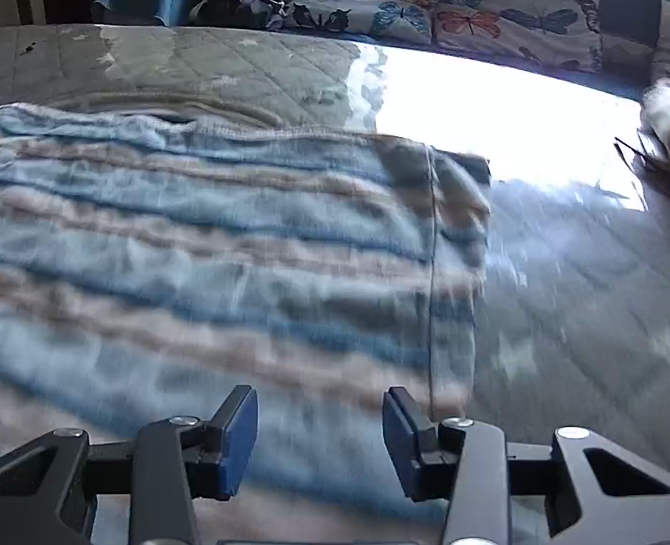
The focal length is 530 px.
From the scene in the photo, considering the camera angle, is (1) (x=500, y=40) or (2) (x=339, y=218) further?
(1) (x=500, y=40)

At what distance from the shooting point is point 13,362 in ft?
0.636

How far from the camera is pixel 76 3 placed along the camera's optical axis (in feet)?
7.550

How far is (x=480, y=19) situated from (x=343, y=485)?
5.722 ft

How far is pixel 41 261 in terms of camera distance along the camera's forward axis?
245mm

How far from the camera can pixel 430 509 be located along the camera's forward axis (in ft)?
0.511

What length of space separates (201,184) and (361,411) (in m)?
0.179

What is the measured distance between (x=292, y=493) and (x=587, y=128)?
15.61 inches

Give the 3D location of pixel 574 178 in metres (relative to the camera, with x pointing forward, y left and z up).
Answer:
(0.342, -0.170, 0.066)

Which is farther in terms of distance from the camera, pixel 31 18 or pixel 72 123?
pixel 31 18

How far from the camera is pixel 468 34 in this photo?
1565 millimetres

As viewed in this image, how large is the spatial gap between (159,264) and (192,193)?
6.3cm

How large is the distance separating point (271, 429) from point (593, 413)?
0.133m

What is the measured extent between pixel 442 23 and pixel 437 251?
1.586m

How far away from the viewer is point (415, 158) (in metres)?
0.322

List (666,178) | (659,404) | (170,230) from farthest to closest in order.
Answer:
(666,178), (170,230), (659,404)

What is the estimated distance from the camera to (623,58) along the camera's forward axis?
159.7 cm

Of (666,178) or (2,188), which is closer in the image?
(2,188)

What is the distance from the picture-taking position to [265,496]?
16.1 centimetres

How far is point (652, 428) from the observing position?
0.193 meters

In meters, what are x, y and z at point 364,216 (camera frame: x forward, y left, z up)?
(0.282, -0.016, 0.030)

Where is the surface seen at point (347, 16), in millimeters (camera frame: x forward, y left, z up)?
(1555, -43, 820)

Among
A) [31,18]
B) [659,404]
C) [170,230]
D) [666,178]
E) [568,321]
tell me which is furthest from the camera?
[31,18]
